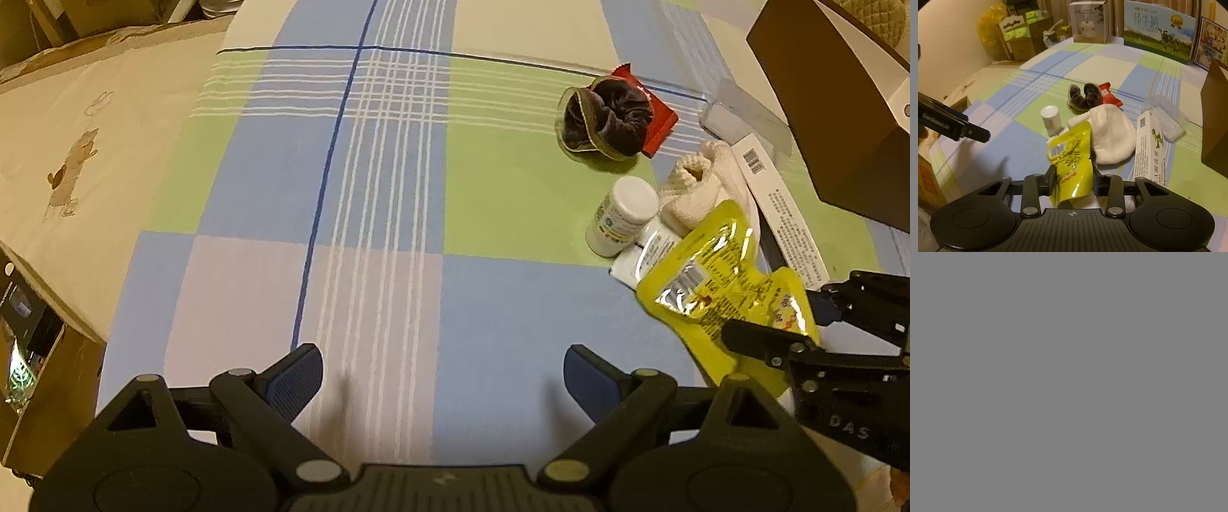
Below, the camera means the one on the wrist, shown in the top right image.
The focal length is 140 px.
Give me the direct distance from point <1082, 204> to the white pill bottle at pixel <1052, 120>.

4.7 inches.

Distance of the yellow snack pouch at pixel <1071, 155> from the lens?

5.5 inches.

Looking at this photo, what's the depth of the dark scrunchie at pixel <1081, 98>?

9.6 inches.

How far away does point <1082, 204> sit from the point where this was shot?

5.5 inches.

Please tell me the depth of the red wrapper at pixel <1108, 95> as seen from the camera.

10.0 inches.

